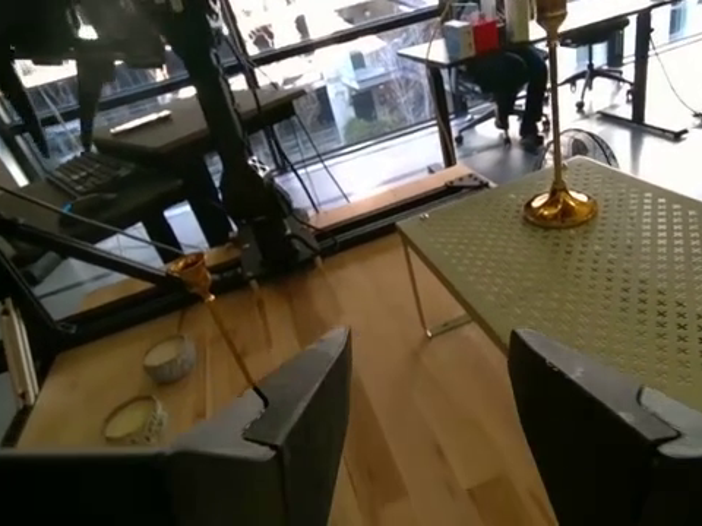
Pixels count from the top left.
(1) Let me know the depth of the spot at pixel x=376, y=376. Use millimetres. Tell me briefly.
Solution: Somewhere near 533 millimetres.
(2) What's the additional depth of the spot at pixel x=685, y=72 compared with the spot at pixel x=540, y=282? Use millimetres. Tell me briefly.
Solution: 3153 millimetres, approximately.
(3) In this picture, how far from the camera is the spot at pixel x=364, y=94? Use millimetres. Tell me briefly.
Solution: The spot at pixel x=364, y=94 sits about 3677 millimetres away.
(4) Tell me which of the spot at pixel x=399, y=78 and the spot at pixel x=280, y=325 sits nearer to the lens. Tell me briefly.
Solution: Going with the spot at pixel x=280, y=325.
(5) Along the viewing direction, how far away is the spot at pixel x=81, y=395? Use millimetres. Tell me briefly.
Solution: It's about 650 millimetres away.
